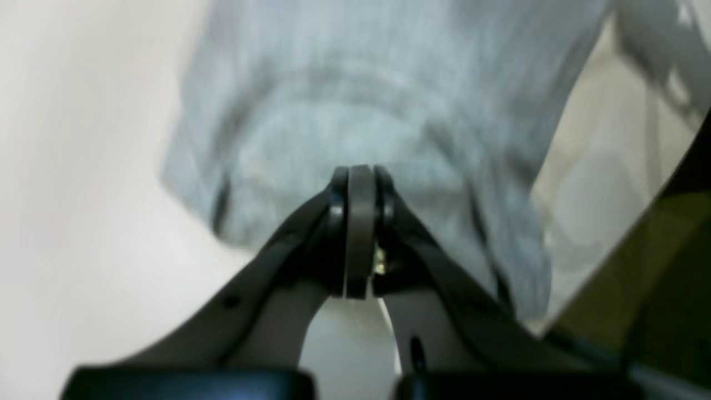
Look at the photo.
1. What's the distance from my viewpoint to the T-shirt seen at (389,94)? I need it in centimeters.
18.0
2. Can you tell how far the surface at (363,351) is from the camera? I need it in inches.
7.5
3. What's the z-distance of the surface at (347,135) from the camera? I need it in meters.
0.178
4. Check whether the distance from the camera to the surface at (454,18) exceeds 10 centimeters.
yes
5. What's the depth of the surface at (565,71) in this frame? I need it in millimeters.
196
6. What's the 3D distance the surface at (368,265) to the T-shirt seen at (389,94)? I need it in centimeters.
12.0
